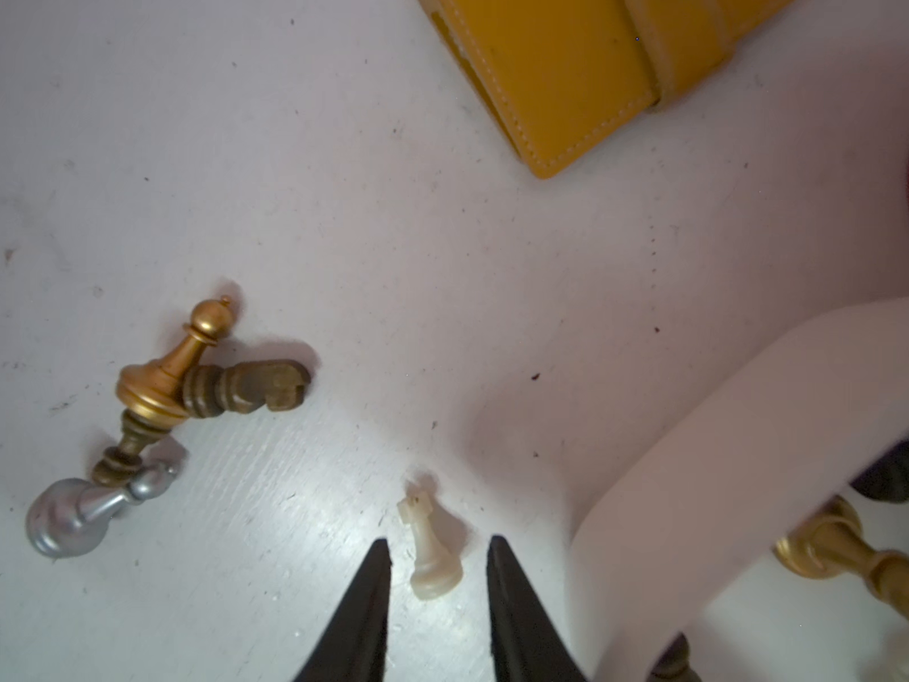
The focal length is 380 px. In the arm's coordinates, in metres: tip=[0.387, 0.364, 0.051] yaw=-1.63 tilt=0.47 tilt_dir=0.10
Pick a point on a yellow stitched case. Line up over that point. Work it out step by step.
Yellow stitched case: pixel (565, 82)
Where the gripper would land: (452, 492)
Offset right in the image ~ 0.035 m
Offset up in the image ~ 0.123 m
Image right, in the arm's axes = (cos(yaw), sin(yaw)) = (cos(-1.63), sin(-1.63)) = (-0.059, -0.998)
Image up, in the arm's axes = (-sin(yaw), cos(yaw)) = (0.998, -0.059)
Move = offset right * image right + offset up * image up = 0.035 * (-0.059, -0.998) + 0.123 * (0.998, -0.059) = (0.121, -0.042) m
Goal = tip + move = (0.387, 0.364) + (0.121, -0.042) = (0.508, 0.322) m
Distance to move = sqrt(0.121**2 + (-0.042)**2) = 0.128 m
Lined up before moving (within 0.02 m)? 0.128 >= 0.02, so no
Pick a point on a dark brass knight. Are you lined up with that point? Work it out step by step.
Dark brass knight: pixel (245, 386)
Where the gripper would land: (452, 492)
Offset right in the image ~ -0.068 m
Offset up in the image ~ 0.035 m
Image right, in the arm's axes = (cos(yaw), sin(yaw)) = (cos(-1.63), sin(-1.63)) = (-0.059, -0.998)
Image up, in the arm's axes = (-sin(yaw), cos(yaw)) = (0.998, -0.059)
Move = offset right * image right + offset up * image up = -0.068 * (-0.059, -0.998) + 0.035 * (0.998, -0.059) = (0.039, 0.066) m
Goal = tip + move = (0.387, 0.364) + (0.039, 0.066) = (0.426, 0.430) m
Distance to move = sqrt(0.039**2 + 0.066**2) = 0.077 m
Lined up (within 0.02 m)? 0.077 >= 0.02, so no
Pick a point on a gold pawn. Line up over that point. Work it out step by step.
Gold pawn: pixel (174, 366)
Where the gripper would land: (452, 492)
Offset right in the image ~ -0.092 m
Offset up in the image ~ 0.041 m
Image right, in the arm's axes = (cos(yaw), sin(yaw)) = (cos(-1.63), sin(-1.63)) = (-0.059, -0.998)
Image up, in the arm's axes = (-sin(yaw), cos(yaw)) = (0.998, -0.059)
Move = offset right * image right + offset up * image up = -0.092 * (-0.059, -0.998) + 0.041 * (0.998, -0.059) = (0.046, 0.089) m
Goal = tip + move = (0.387, 0.364) + (0.046, 0.089) = (0.433, 0.453) m
Distance to move = sqrt(0.046**2 + 0.089**2) = 0.100 m
Lined up before moving (within 0.02 m)? 0.100 >= 0.02, so no
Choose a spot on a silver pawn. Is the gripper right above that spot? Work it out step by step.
Silver pawn: pixel (86, 513)
Where the gripper would land: (452, 492)
Offset right in the image ~ -0.125 m
Offset up in the image ~ -0.007 m
Image right, in the arm's axes = (cos(yaw), sin(yaw)) = (cos(-1.63), sin(-1.63)) = (-0.059, -0.998)
Image up, in the arm's axes = (-sin(yaw), cos(yaw)) = (0.998, -0.059)
Move = offset right * image right + offset up * image up = -0.125 * (-0.059, -0.998) + (-0.007) * (0.998, -0.059) = (0.000, 0.125) m
Goal = tip + move = (0.387, 0.364) + (0.000, 0.125) = (0.387, 0.489) m
Distance to move = sqrt(0.000**2 + 0.125**2) = 0.125 m
Lined up (within 0.02 m)? 0.125 >= 0.02, so no
